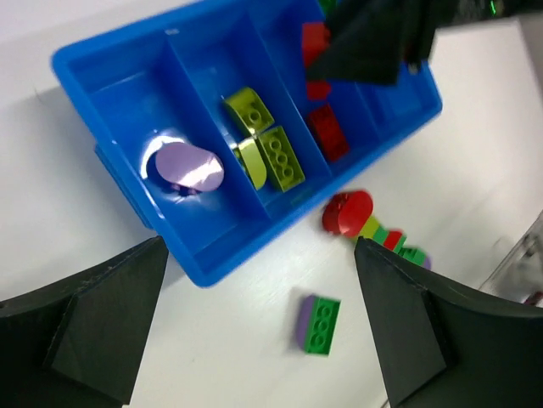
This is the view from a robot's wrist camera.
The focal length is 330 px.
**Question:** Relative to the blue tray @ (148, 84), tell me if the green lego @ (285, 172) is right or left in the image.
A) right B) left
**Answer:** A

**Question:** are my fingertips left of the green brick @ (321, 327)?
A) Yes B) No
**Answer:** A

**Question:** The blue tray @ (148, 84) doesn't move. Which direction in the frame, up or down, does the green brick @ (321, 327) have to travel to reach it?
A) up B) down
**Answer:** A

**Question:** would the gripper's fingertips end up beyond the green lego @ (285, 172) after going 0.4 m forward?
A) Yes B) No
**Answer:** A

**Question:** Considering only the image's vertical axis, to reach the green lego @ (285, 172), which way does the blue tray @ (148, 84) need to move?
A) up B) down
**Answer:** B

